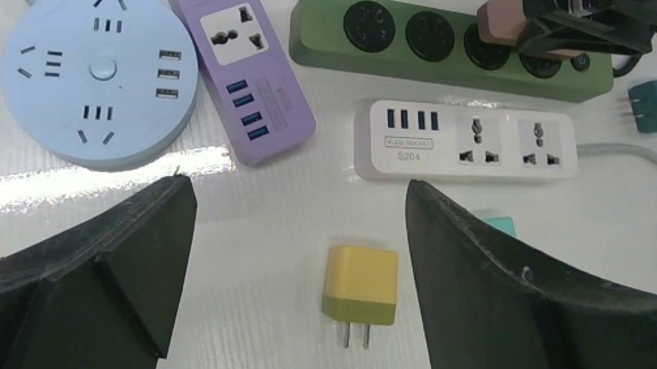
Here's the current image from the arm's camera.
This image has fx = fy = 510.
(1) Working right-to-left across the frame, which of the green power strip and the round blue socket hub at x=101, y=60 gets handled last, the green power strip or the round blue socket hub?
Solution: the round blue socket hub
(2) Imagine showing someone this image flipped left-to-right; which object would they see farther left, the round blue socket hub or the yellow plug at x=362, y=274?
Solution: the yellow plug
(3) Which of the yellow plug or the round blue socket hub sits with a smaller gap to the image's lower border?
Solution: the yellow plug
